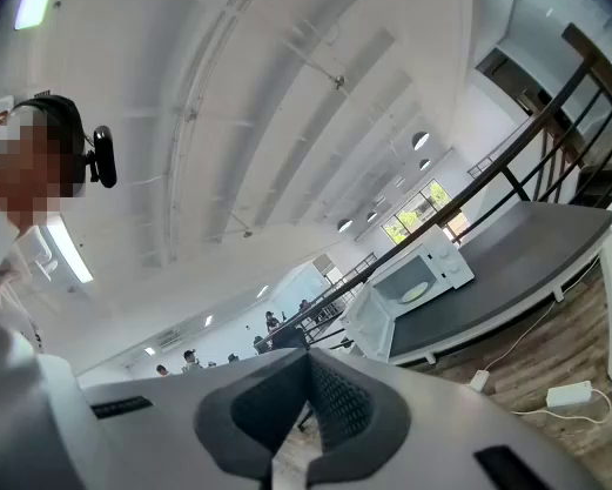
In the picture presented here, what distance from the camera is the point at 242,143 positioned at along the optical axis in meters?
2.845

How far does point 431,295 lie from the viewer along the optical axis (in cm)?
70.6

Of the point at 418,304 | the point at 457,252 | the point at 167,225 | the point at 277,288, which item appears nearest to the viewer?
the point at 457,252

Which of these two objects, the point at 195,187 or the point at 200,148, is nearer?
the point at 200,148

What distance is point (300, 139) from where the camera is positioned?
369.3cm

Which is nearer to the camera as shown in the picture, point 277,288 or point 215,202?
point 215,202

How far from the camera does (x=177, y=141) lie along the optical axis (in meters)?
1.774

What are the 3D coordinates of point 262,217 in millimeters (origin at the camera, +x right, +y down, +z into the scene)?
(-1243, -784, 5030)

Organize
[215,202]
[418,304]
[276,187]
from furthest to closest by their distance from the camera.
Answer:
[276,187], [215,202], [418,304]

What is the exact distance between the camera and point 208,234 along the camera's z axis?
13.174 ft

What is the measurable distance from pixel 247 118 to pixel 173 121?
1167 mm

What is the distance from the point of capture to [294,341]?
210.6 cm

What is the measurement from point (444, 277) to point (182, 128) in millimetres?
2790

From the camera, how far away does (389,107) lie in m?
3.723

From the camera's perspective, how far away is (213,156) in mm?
2627

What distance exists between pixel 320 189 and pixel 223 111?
3.675 meters

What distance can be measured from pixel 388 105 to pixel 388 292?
494.3 centimetres

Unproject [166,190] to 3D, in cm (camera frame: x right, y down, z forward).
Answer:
(-214.9, -88.1, 232.2)

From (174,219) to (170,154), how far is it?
1140 millimetres

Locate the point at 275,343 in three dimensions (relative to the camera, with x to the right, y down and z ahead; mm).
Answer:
(-412, 1300, 2119)

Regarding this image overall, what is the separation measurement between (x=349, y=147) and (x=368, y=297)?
16.004 feet

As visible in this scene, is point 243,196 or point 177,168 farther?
point 243,196

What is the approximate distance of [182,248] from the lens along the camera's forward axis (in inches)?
140.97
